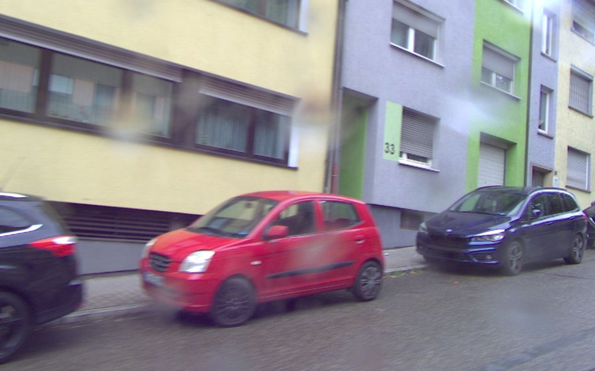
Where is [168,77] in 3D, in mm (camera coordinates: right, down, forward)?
(-2438, -1948, 9148)

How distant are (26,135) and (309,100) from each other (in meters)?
5.78

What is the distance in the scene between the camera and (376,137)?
12358 millimetres

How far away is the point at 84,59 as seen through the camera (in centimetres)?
808

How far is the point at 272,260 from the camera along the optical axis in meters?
6.09

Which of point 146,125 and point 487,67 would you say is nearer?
point 146,125

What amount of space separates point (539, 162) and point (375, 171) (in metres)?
8.43

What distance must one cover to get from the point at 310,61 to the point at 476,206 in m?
4.30

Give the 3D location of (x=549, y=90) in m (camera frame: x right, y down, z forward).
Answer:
(8.60, -3.19, 18.71)

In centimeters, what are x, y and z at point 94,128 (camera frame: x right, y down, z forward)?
(-320, -87, 752)

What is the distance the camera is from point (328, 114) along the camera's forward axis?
11.0 m

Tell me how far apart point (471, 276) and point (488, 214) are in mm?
1269

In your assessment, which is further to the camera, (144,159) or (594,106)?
(594,106)

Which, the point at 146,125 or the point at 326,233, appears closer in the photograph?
the point at 326,233

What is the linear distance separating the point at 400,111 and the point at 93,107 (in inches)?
315

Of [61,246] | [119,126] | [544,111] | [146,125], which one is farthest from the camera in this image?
[544,111]

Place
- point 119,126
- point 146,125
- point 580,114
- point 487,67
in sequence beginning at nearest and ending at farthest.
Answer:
point 119,126 < point 146,125 < point 487,67 < point 580,114

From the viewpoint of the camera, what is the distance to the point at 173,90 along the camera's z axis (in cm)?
873

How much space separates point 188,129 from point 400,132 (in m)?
6.37

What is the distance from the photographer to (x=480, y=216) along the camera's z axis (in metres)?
9.97

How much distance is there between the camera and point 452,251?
9882 millimetres

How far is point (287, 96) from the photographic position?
10600 mm

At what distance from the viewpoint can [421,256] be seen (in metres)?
11.1
